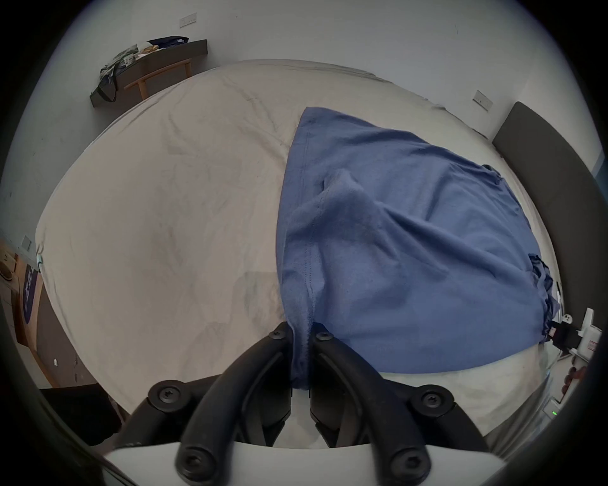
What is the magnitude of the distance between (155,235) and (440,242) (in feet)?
0.99

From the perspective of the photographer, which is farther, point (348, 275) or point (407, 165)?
point (407, 165)

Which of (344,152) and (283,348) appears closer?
(283,348)

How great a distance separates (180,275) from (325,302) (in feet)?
0.40

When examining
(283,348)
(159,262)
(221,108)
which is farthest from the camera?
(221,108)

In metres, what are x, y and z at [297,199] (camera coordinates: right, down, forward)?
(-0.007, -0.044, 0.173)

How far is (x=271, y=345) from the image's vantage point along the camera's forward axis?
7.7 cm

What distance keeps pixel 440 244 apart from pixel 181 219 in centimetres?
27.5

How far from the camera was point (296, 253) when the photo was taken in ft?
0.48

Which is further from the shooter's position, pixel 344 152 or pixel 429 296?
pixel 344 152

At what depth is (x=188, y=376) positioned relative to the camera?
0.321 ft

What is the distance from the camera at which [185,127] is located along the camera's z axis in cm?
22.2

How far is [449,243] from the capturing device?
0.543 feet

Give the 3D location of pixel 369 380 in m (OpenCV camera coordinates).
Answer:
(0.024, 0.051, 0.052)

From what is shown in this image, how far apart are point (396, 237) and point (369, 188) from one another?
0.07m

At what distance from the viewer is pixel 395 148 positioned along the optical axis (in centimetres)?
24.5

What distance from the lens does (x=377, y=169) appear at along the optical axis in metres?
0.22

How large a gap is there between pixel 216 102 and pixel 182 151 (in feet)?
0.67

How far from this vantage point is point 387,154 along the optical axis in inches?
9.23

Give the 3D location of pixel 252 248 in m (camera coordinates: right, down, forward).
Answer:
(-0.042, 0.004, 0.144)

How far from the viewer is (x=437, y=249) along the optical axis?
0.17 metres

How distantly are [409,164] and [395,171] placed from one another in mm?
43

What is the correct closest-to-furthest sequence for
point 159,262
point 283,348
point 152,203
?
point 283,348
point 159,262
point 152,203
